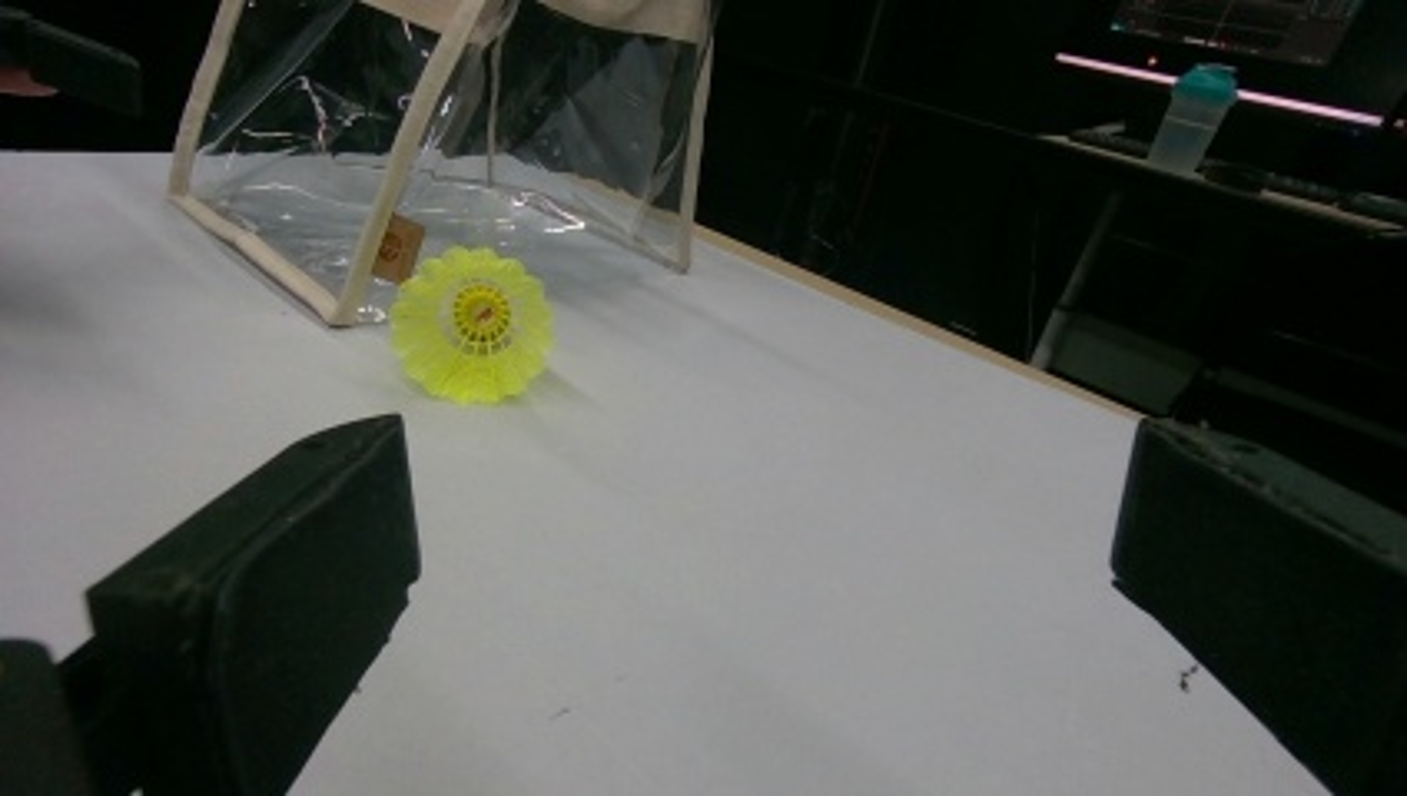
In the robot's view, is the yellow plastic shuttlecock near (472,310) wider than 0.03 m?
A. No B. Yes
B
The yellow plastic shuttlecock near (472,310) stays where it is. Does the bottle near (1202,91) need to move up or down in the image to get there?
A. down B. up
A
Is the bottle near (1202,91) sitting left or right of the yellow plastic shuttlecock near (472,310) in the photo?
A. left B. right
B
